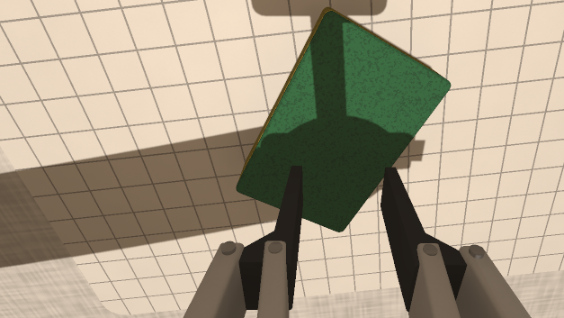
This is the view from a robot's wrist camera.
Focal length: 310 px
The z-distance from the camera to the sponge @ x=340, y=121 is sixteen centimetres.
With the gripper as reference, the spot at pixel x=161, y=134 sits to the left.
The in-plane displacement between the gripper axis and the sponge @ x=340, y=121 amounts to zero centimetres left and three centimetres up.
